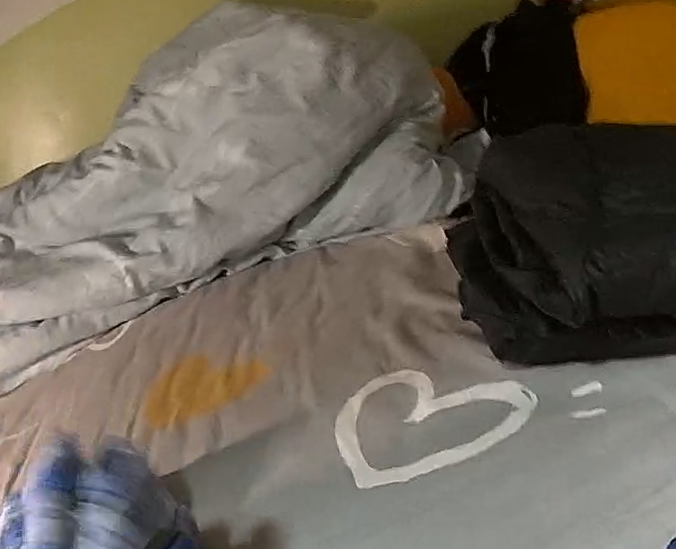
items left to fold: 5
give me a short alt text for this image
unmade bed with a heart-print sheet, a bunched grey duvet and folded black fabric.
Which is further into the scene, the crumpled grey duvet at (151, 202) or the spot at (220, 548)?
The crumpled grey duvet at (151, 202).
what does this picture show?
a messy bed with a rumpled grey cover, a heart-patterned sheet and some folded dark fabric on it.
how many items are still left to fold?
5 items
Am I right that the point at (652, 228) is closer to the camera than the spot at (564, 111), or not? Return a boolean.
True
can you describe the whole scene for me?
it's a bed with a grey and brownish sheet that has a white heart outline and an orange heart on it. a crumpled grey duvet is bunched up at the top left, and a folded black fabric item sits on the right with something black and yellow behind it. a blurry blue and white checked shape pokes in at the bottom left.
